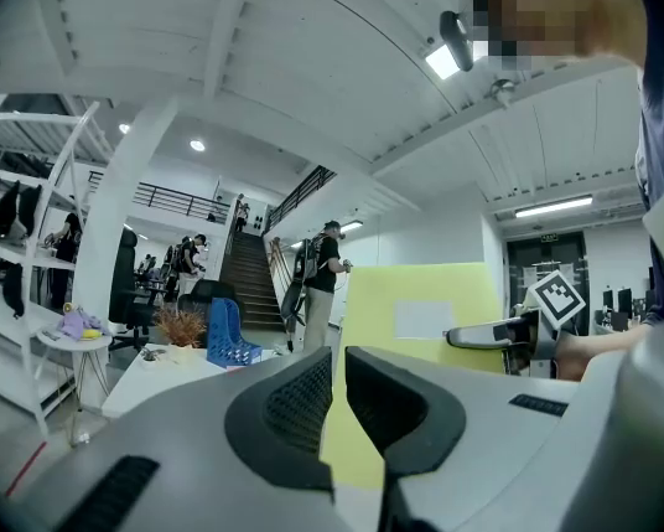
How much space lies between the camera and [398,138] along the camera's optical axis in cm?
168.1

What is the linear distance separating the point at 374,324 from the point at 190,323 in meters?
0.76

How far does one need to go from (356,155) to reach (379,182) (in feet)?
1.52

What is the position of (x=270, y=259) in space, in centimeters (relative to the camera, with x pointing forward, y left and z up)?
(536.1, 181.2, 17.5)

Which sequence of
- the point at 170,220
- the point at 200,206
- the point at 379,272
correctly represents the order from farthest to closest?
the point at 200,206
the point at 170,220
the point at 379,272

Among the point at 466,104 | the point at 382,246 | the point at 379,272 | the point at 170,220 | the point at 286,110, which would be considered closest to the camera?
the point at 379,272

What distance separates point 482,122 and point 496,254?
2.16 m

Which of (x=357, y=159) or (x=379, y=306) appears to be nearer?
(x=379, y=306)

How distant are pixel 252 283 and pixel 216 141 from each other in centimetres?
473.8

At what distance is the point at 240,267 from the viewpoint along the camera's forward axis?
4.71 m

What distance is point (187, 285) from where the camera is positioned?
2661 mm

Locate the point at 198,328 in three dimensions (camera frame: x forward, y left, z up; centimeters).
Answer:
(67.0, 55.5, -26.5)

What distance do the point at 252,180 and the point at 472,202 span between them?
7.11m

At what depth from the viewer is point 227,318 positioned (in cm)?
72.2

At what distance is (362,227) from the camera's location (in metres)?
3.96

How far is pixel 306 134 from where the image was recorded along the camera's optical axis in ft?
5.55

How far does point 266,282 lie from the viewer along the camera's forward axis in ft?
14.99

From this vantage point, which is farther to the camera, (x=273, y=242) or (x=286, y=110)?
(x=273, y=242)

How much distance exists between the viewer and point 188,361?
0.66 meters

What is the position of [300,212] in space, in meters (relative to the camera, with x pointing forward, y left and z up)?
(4.119, 0.725, 1.216)

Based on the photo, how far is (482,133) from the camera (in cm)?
130.8

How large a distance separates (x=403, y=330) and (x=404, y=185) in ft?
8.98

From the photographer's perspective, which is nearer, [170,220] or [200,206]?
[170,220]
